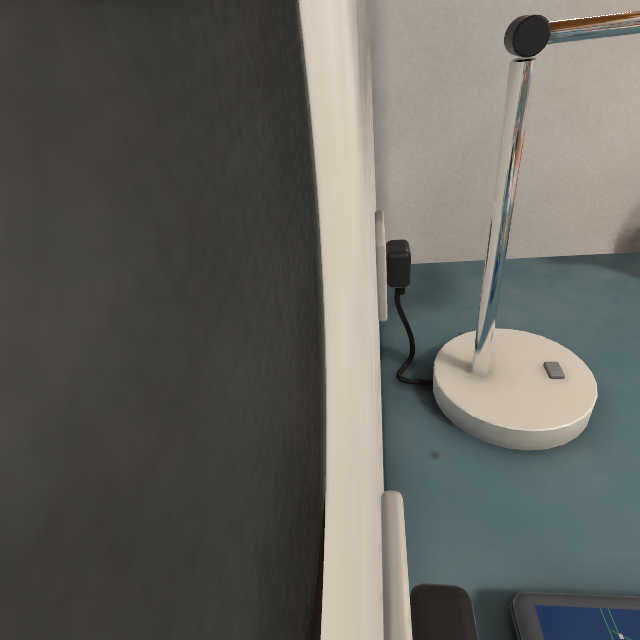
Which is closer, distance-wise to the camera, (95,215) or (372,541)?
(372,541)

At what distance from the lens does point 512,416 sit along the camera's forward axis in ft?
1.23

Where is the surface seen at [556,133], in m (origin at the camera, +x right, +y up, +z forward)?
(0.569, 0.449, 1.005)

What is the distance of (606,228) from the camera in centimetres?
112.3

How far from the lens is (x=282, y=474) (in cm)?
74.3

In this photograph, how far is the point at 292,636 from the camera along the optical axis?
776mm

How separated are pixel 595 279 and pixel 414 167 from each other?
614 mm

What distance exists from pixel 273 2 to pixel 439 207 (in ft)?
2.01

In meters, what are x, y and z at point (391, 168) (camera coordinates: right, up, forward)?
(0.186, 0.395, 1.089)

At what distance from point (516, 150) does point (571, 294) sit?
34.8cm

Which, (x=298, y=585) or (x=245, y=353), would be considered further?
(x=298, y=585)

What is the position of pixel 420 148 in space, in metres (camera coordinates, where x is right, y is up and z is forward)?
(0.254, 0.433, 1.054)

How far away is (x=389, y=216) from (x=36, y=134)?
1.01 m

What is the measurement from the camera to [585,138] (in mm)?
1005

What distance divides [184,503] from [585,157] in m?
1.16

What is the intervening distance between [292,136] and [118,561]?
87.6 centimetres

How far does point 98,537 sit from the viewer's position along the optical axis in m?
0.27

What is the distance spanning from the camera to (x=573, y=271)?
2.012ft

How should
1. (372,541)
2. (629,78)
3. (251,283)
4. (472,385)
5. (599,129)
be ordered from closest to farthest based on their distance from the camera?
(372,541) → (472,385) → (251,283) → (629,78) → (599,129)

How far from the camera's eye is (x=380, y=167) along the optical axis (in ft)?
3.58

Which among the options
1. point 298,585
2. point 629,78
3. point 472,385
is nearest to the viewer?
point 472,385

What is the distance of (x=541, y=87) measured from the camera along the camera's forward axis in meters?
0.95
